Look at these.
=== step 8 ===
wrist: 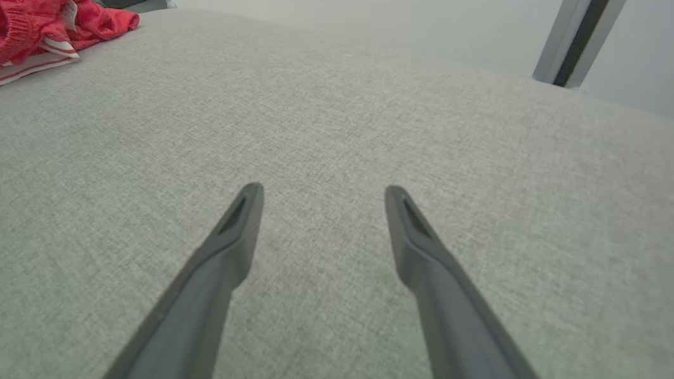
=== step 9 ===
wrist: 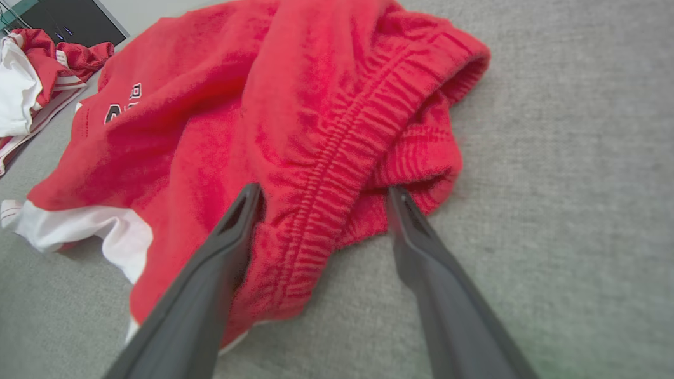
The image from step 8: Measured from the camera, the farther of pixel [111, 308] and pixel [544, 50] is pixel [544, 50].
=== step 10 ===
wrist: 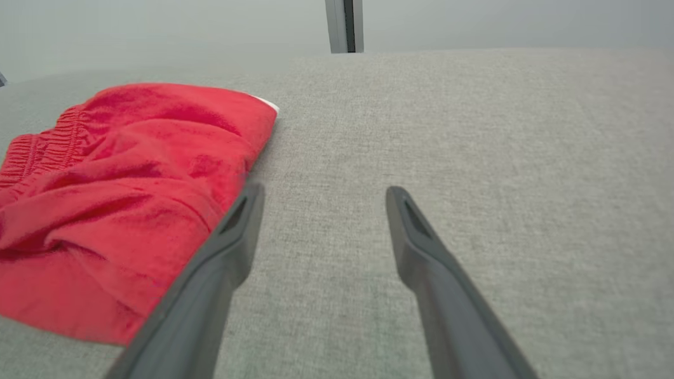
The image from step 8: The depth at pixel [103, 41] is thirteen inches.
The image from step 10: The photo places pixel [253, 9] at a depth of twenty-four inches.
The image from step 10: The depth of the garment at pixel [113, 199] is five inches.
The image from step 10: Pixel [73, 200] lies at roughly six inches from the camera.
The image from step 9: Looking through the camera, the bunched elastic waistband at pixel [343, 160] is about four inches away.
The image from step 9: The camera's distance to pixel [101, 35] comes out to sixty-five inches.
